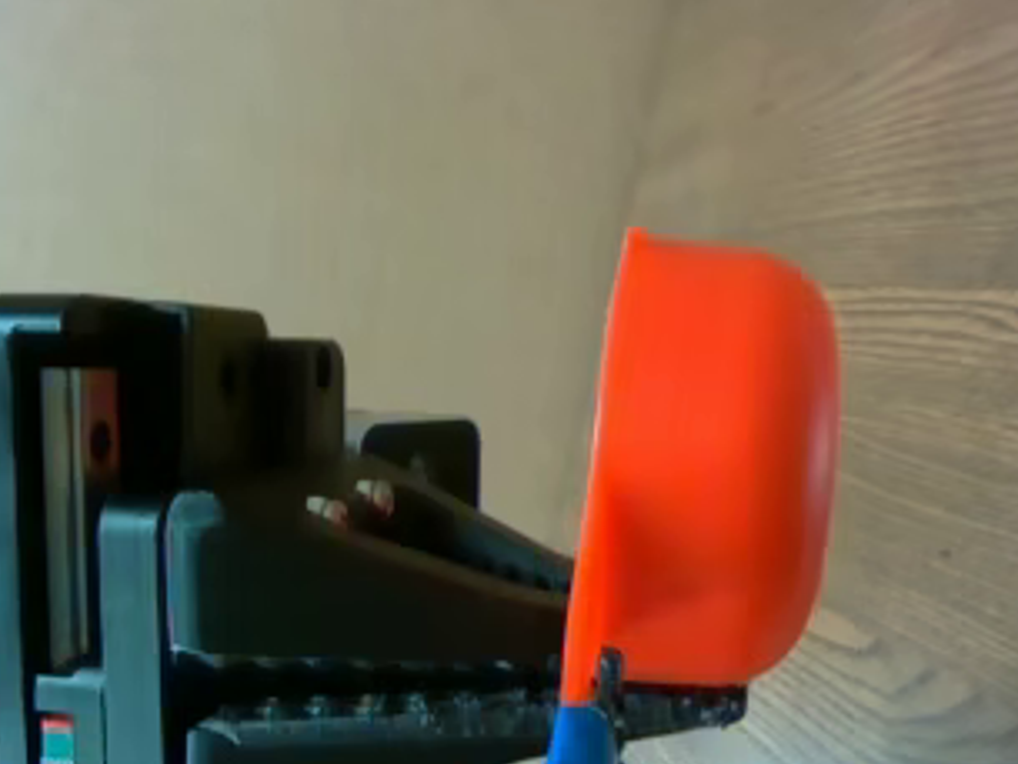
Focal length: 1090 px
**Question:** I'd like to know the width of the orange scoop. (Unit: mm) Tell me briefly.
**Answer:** Close to 30 mm.

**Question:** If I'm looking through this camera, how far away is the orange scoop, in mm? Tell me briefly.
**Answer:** The depth is 126 mm.

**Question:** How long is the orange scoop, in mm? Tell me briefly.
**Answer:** I make the orange scoop about 54 mm.

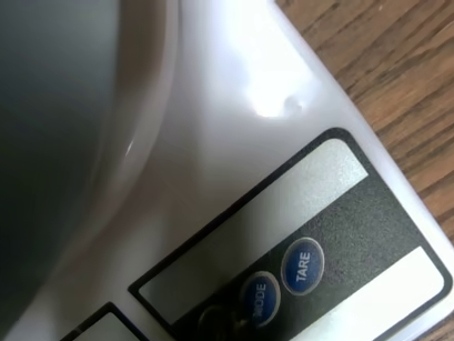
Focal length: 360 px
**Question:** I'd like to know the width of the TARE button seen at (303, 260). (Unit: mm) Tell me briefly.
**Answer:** Close to 11 mm.

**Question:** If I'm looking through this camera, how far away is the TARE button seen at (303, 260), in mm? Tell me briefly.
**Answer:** The depth is 93 mm.

